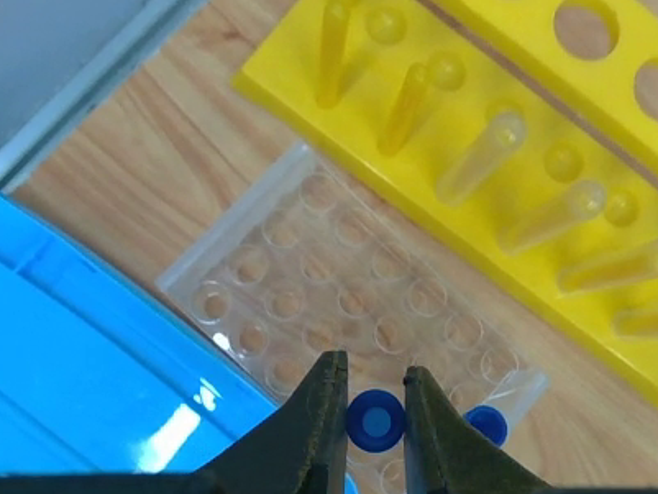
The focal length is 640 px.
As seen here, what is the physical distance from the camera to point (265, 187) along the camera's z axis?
0.873 ft

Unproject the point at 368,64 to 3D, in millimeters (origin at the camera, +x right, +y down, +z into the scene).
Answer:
(17, -76, 274)

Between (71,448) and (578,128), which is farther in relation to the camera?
(578,128)

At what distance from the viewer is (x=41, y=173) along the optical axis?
0.27m

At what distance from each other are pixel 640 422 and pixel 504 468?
0.733ft

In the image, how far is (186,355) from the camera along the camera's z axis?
25.3 centimetres

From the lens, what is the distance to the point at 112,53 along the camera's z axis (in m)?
0.33

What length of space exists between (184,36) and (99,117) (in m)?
0.05

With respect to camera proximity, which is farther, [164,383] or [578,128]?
[578,128]

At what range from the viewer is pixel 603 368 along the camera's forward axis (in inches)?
10.73

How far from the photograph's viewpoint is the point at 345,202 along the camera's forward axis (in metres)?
0.27

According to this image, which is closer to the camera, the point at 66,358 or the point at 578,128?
the point at 66,358

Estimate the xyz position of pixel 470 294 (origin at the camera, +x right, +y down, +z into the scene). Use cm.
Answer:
(6.1, 2.1, 27.4)

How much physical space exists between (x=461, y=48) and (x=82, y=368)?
202 mm

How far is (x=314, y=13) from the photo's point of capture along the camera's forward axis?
275 millimetres

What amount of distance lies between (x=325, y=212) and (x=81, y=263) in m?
0.10

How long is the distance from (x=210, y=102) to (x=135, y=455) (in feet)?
0.48

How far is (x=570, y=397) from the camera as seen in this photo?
10.61 inches

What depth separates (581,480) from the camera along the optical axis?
264 millimetres

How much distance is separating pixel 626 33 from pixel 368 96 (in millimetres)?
106

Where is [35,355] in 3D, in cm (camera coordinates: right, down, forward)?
(-11.2, 4.2, 25.0)
